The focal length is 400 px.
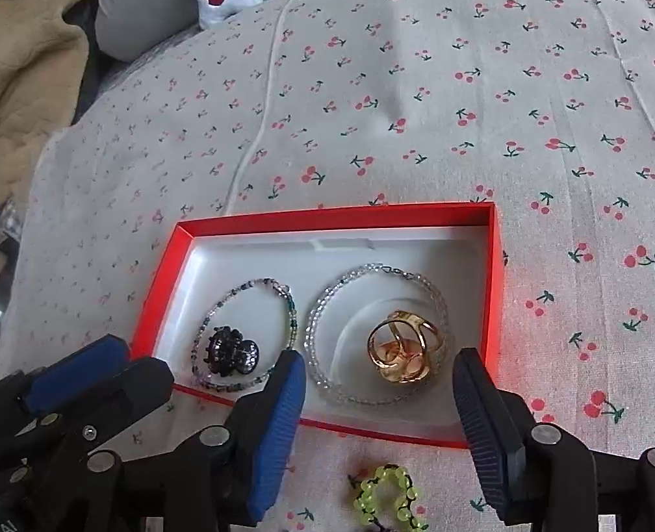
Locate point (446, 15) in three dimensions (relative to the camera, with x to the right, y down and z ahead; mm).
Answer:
(92, -206, 271)

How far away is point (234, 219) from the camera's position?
207mm

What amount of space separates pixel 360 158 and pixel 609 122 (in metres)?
0.163

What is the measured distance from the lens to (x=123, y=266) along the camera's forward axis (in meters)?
0.328

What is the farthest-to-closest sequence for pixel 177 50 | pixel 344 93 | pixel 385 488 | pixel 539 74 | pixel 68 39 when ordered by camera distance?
pixel 68 39
pixel 177 50
pixel 344 93
pixel 539 74
pixel 385 488

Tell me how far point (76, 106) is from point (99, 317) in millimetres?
606

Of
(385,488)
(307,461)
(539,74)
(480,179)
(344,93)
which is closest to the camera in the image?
(385,488)

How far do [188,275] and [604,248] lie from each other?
22.6cm

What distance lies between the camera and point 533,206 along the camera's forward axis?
186mm

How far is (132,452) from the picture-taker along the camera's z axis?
22.6 centimetres

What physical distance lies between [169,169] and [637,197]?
384 millimetres

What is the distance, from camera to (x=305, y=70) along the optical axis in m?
0.324

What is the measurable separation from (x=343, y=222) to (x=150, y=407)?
0.113 meters

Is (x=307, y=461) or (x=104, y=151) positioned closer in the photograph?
(x=307, y=461)

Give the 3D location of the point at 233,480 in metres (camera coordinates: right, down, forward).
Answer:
(-0.020, 0.042, 0.071)

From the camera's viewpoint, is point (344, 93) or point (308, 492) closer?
point (308, 492)

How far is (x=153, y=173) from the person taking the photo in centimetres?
38.1

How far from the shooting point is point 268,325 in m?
0.191

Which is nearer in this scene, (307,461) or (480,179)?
(307,461)

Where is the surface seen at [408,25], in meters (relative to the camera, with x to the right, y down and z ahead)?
(0.061, -0.196, 0.279)

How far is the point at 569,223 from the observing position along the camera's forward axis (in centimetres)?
17.4

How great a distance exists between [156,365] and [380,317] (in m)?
0.092

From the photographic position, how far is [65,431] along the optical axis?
0.096m
